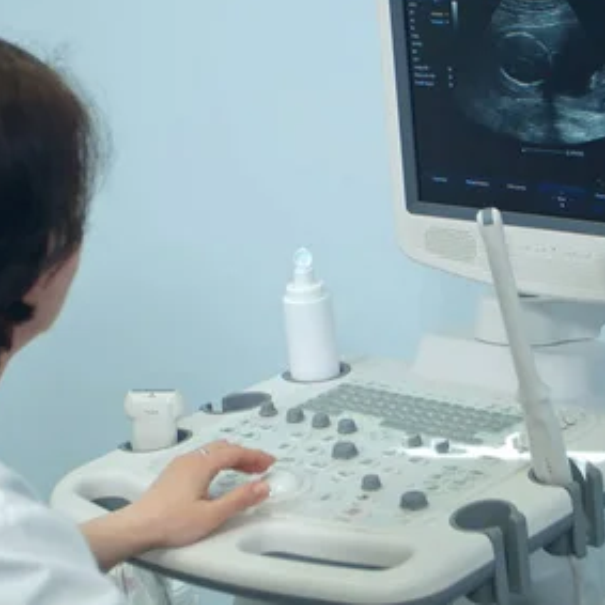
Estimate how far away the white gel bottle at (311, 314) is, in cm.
164.4
